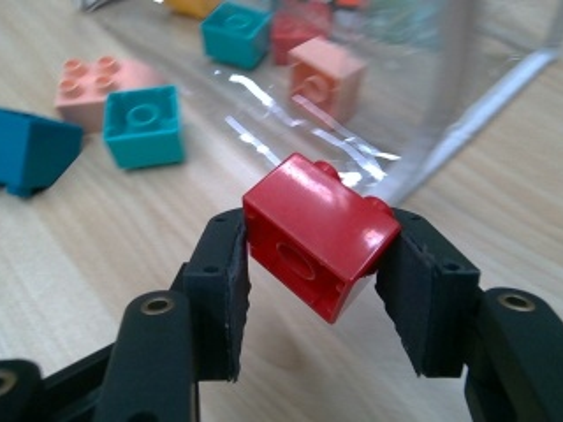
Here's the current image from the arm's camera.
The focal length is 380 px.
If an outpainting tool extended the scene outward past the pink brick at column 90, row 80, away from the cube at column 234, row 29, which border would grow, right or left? Left.
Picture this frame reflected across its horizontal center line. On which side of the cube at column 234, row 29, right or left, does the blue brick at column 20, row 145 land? Left.
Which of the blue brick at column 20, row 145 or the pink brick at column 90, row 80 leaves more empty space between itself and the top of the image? The blue brick.
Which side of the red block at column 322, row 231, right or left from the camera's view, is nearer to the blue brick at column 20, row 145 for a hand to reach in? Left.
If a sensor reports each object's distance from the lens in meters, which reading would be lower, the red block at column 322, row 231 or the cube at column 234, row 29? The red block.
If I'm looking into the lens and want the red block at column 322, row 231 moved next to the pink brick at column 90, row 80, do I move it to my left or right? Right.
